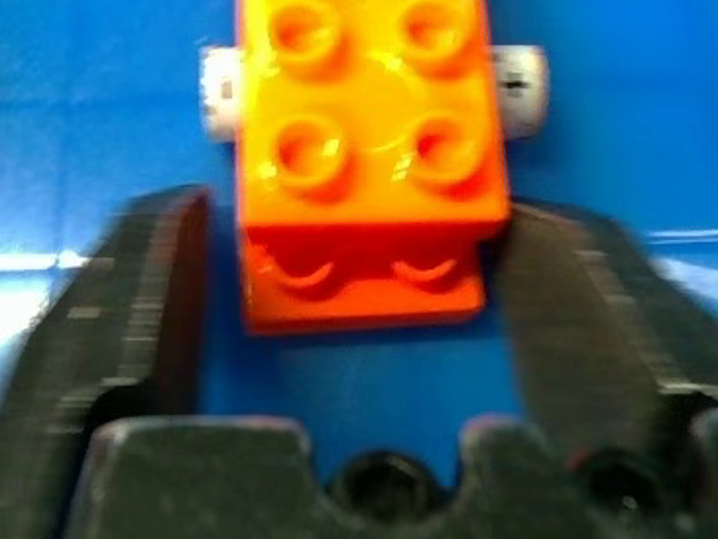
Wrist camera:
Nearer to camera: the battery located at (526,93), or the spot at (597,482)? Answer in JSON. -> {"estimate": "spot at (597,482)"}
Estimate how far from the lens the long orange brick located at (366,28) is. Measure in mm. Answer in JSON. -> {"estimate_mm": 91}
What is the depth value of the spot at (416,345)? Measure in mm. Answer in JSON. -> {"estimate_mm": 107}
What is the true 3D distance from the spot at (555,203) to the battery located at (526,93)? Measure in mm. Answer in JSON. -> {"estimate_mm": 15}
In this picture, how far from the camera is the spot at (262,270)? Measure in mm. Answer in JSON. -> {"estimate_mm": 97}
